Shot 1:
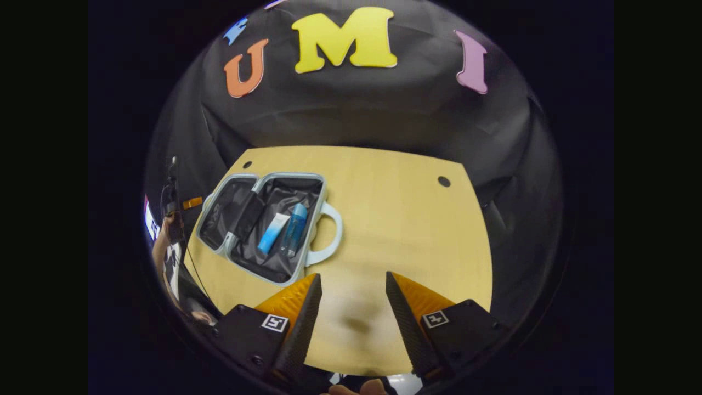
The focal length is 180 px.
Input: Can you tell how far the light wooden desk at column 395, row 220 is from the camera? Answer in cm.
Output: 47.7
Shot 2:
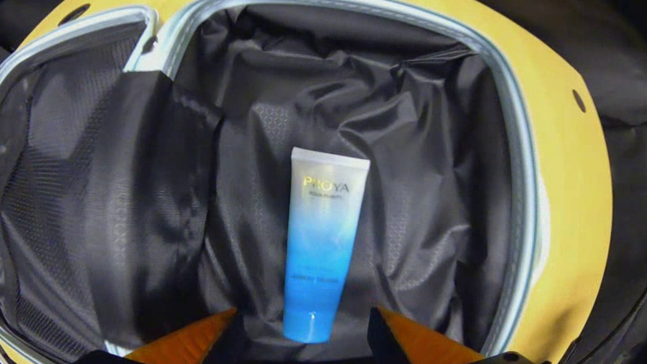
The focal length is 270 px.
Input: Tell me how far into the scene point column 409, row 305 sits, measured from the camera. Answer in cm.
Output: 16.4
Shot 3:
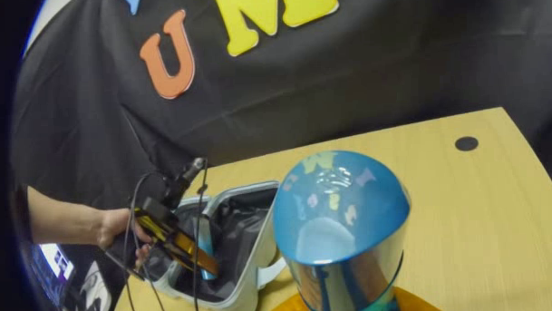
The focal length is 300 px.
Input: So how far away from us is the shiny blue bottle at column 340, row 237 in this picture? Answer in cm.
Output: 6.6
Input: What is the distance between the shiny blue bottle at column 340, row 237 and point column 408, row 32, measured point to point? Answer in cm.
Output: 74.6
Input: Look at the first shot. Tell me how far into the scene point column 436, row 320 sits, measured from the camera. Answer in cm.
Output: 7.1
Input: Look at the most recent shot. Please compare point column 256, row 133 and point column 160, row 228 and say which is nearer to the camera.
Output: point column 160, row 228
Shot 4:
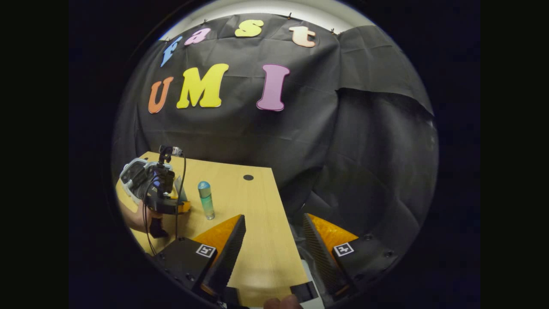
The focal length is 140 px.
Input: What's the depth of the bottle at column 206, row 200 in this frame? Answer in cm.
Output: 38.4
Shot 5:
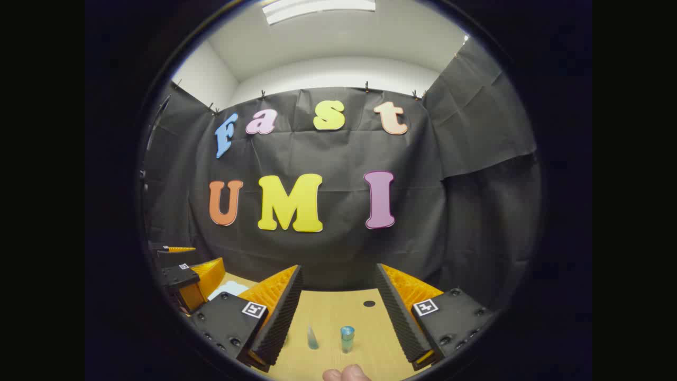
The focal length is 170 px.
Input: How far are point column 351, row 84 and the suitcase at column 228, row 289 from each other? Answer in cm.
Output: 172.4
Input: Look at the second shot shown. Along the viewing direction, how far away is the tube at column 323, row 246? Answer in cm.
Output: 14.0
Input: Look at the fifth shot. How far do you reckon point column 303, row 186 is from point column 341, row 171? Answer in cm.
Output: 21.5
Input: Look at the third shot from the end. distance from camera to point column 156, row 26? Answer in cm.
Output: 87.0
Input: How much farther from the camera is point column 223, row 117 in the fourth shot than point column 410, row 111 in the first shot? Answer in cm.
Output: 19.1
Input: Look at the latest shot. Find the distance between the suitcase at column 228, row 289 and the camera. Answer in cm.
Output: 74.2
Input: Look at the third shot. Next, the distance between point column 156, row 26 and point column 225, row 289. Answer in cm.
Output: 91.4
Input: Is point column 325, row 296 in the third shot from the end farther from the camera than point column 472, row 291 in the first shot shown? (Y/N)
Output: N.
